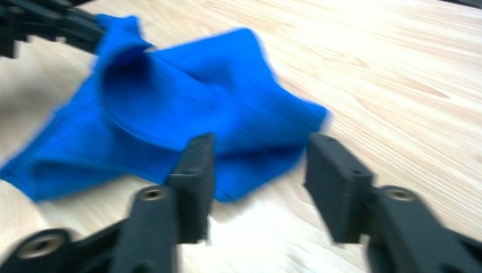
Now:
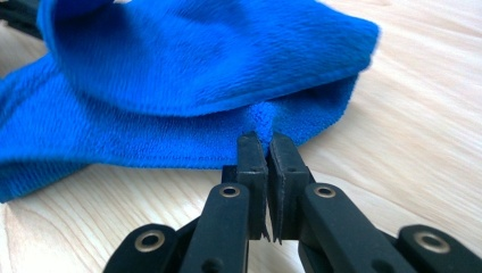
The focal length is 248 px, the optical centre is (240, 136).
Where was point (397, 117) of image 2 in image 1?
[374, 160]
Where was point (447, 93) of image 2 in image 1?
[413, 141]
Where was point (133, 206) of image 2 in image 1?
hidden
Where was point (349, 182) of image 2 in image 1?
hidden
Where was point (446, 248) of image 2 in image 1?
on the gripper
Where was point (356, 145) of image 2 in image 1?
hidden
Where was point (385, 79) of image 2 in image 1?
[365, 128]
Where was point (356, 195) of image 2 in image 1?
hidden
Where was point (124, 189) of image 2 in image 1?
hidden
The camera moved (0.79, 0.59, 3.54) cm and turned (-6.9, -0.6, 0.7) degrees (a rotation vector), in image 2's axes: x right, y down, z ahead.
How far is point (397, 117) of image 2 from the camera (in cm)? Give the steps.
In image 1: (374, 160)
Lens distortion: small
With the camera's turn undone = (374, 160) rotated by (6.9, 0.6, -0.7) degrees = (377, 128)
Shift in x = 377 - 397 = -20 px
Pixels from centre = 377 - 240 = 137 px
Depth = (focal length * move right - pixels from centre * move ahead) / shift = (248 * 0.79 - 137 * 3.54) / (-20) = (195.92 - 484.98) / (-20) = -289.06 / (-20) = 14.5 cm
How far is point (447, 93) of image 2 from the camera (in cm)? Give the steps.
In image 1: (413, 141)
Lens distortion: small
With the camera's turn undone = (413, 141) rotated by (6.9, 0.6, -0.7) degrees = (418, 109)
Shift in x = 418 - 447 = -29 px
Pixels from centre = 418 - 240 = 178 px
Depth = (focal length * move right - pixels from centre * move ahead) / shift = (248 * 0.79 - 178 * 3.54) / (-29) = (195.92 - 630.12) / (-29) = -434.2 / (-29) = 15.0 cm
